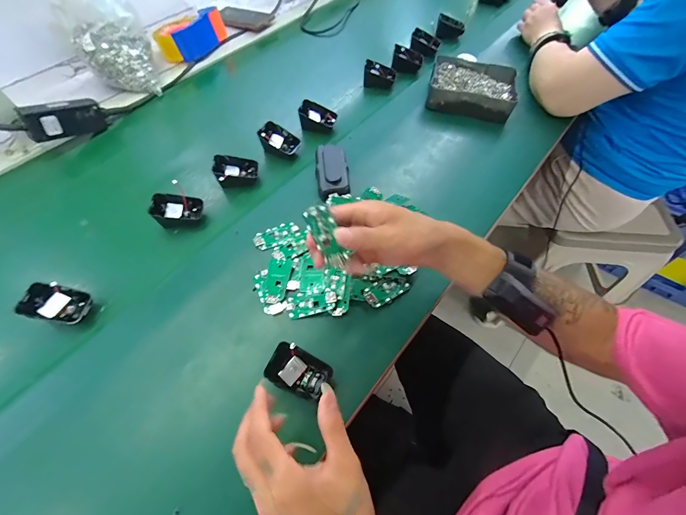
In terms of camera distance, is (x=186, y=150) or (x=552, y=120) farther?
(x=186, y=150)

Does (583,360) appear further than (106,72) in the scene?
No

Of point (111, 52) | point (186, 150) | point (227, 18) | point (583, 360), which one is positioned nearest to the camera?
point (583, 360)

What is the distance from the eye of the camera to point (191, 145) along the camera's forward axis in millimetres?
755

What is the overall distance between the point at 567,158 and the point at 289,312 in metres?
0.689

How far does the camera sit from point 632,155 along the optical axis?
0.613 metres

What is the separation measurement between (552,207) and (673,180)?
0.200m

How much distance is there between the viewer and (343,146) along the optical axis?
1.824ft

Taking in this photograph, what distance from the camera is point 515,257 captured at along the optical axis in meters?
0.340

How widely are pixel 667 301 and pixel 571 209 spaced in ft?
2.899

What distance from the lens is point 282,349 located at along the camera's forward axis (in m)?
0.345

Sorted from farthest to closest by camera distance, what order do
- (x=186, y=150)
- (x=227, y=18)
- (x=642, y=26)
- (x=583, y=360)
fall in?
(x=227, y=18) > (x=186, y=150) > (x=642, y=26) > (x=583, y=360)

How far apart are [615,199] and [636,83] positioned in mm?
246

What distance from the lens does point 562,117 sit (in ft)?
2.012

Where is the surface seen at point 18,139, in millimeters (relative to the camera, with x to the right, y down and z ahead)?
(-577, -209, 562)

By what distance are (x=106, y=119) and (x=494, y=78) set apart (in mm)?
763

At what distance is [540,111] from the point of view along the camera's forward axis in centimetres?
62.0

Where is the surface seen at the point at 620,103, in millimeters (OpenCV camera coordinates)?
(512, -284, 582)

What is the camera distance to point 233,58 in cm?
79.6

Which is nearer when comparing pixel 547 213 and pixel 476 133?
pixel 476 133

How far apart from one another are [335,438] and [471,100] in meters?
0.601

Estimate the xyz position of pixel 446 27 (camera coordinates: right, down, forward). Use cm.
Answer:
(24.8, -55.4, 75.8)

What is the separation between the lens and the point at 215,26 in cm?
71.4
